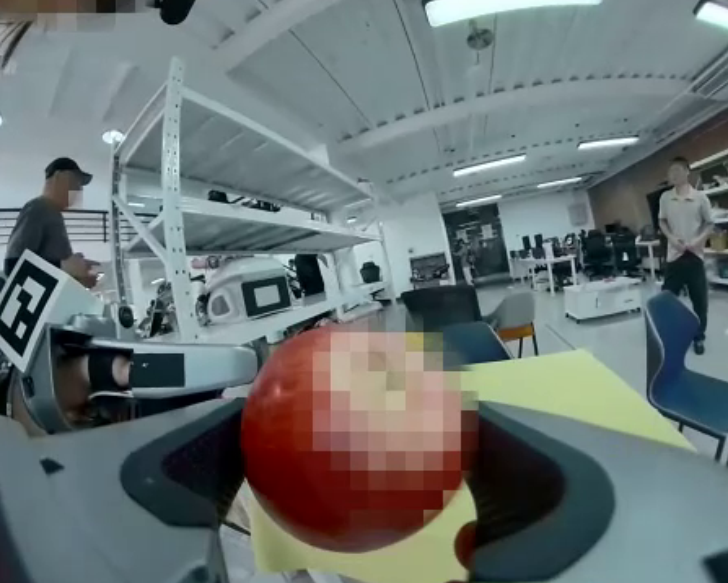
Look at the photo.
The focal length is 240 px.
How much distance separates the camera from the spot at <277, 300>? No need to be exact. Tell me briefly.
Maybe 1.0 m.
Compute the norm of the vector from the spot at <432, 140> to the spot at <134, 370>. No need to be exact. Tell me briefly.
Roughly 4.2 m in a straight line.
Between the spot at <277, 300> and the spot at <305, 96>, what's the distance? No need to be exact. Tell me briefly.
Close to 2.2 m.
What distance is the spot at <305, 96> from the camera at? No need to be exact. Tell me briefly.
Maybe 2.0 m.
Find the depth of the spot at <432, 140>. No need to be exact. Tell me briefly.
Roughly 3.3 m from the viewpoint.
Need depth of the spot at <393, 108> from the camera. No need to be exact. Tell me briefly.
Roughly 2.4 m from the viewpoint.
